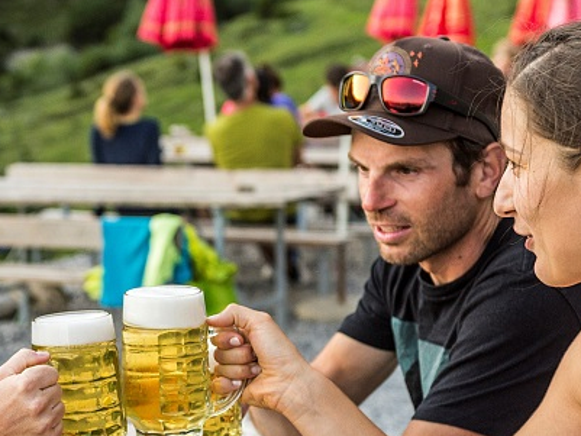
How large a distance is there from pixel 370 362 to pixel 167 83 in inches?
665

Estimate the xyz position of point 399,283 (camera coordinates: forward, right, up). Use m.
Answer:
(2.37, 0.19, -0.12)

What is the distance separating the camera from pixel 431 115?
2.15 metres

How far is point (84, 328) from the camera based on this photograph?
4.85 ft

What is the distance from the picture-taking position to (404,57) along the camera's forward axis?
218 centimetres

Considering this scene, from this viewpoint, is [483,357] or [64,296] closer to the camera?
[483,357]

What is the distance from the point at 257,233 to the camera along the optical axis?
7.12 m

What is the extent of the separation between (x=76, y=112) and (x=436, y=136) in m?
17.4

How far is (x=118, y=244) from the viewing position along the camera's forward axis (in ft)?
18.3

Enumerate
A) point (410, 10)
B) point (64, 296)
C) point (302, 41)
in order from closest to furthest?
point (64, 296)
point (410, 10)
point (302, 41)

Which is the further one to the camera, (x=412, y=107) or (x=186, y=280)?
(x=186, y=280)

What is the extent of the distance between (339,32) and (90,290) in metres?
14.1

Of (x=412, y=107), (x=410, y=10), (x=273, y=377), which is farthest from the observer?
(x=410, y=10)

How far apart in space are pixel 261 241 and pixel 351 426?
17.6 ft

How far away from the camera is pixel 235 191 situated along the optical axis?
667 cm

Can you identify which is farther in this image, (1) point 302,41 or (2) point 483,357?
(1) point 302,41

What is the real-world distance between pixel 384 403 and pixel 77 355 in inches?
176

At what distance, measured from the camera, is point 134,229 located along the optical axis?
556cm

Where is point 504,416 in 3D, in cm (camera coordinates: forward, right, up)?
(197, 32, -29)

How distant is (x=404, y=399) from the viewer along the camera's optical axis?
5965mm

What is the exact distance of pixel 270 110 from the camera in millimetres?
7781

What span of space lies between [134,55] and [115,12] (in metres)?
2.36

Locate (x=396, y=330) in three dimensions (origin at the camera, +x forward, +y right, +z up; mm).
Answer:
(2396, 190, -205)
